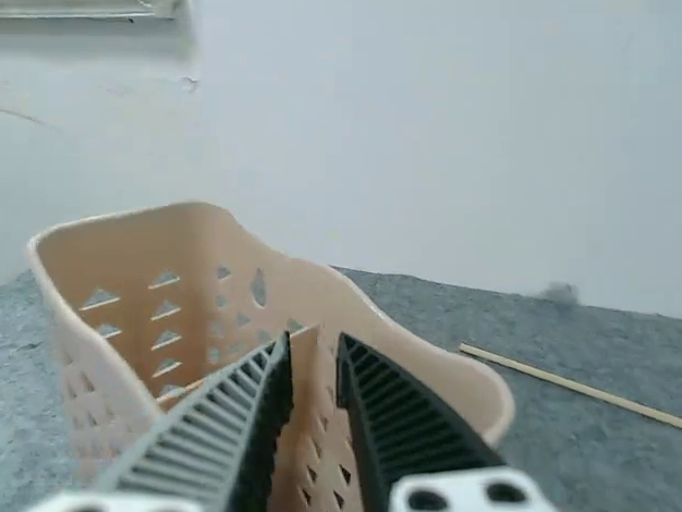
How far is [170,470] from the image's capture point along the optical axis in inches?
3.14

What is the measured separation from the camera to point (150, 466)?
0.263ft

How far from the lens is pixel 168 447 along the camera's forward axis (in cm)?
8.5

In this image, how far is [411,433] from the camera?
89mm

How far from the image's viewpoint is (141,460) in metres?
0.08

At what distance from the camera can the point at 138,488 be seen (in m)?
0.08

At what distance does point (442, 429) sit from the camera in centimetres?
9.0

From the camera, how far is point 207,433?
88 mm
